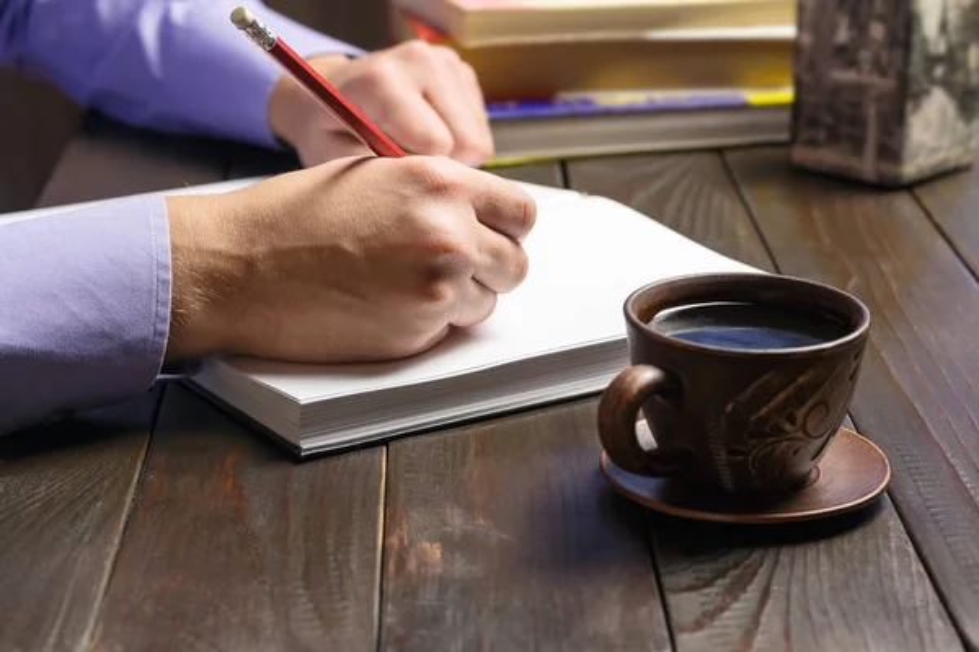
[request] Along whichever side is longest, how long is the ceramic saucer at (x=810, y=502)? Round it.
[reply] 11 centimeters or so.
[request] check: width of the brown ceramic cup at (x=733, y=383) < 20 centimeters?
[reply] yes
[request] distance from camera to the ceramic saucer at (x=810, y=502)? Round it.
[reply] About 88 centimeters from the camera.
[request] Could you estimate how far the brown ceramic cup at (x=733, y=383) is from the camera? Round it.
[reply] Roughly 85 centimeters from the viewpoint.
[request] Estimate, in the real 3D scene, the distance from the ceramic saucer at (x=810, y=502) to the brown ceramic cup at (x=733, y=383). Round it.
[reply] Roughly 7 centimeters.
